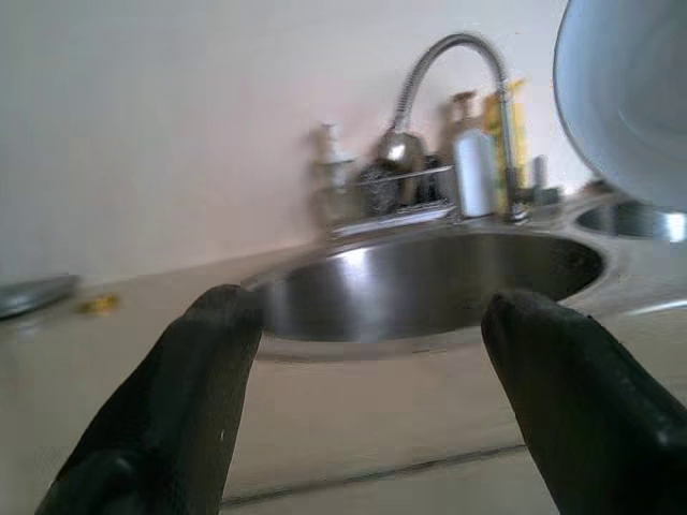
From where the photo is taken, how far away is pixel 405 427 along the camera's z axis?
181 millimetres

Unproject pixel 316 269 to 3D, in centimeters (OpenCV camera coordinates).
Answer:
(-4.4, 1.9, 62.6)

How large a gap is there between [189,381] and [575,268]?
489mm

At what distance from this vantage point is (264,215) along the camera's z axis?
0.76 m

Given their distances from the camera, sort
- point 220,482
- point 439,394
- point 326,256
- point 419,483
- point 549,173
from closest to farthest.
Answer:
point 220,482 < point 419,483 < point 439,394 < point 326,256 < point 549,173

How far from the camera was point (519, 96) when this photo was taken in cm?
72.7

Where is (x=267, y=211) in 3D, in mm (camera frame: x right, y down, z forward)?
(-136, -76, 754)

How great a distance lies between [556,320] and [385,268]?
57.9 centimetres

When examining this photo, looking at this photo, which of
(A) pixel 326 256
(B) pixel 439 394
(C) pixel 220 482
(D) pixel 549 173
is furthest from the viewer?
(D) pixel 549 173

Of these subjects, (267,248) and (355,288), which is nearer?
(355,288)

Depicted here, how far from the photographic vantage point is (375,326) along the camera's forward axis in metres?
0.65

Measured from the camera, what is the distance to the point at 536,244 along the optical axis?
55.3 centimetres

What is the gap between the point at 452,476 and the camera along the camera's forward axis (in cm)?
17.1

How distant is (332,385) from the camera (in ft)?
0.76

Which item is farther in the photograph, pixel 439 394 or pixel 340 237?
pixel 340 237

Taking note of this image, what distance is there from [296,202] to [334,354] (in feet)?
1.66

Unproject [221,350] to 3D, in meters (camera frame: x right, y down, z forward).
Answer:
(-0.021, 0.016, 0.074)

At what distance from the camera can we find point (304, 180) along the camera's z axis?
29.27 inches

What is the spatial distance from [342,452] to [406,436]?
2.6cm

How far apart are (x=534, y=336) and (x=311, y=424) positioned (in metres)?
0.14

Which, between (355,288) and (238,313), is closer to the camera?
(238,313)

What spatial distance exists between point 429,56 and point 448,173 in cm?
20.5

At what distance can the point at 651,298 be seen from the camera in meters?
0.27
